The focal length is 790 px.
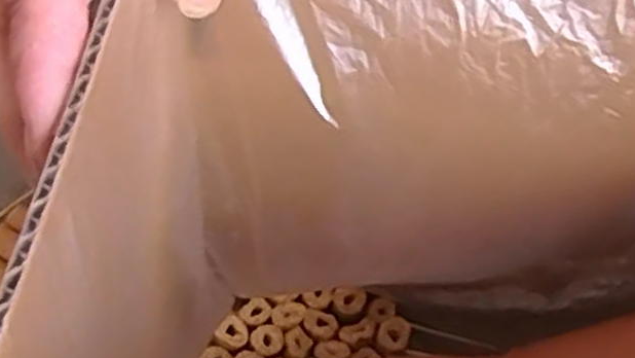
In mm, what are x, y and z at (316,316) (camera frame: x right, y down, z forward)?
(-1, 79, 449)

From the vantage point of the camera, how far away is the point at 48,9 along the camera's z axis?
0.174m

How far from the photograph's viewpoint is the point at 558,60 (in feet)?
0.762

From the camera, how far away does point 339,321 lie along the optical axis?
1.475ft

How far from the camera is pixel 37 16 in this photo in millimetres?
174

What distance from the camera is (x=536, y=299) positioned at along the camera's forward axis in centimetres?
39.8

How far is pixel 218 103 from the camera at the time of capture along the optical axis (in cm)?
26.4

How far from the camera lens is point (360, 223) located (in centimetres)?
27.9

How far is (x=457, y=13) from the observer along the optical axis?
22.5 centimetres

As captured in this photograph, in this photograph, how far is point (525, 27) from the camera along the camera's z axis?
0.746 feet
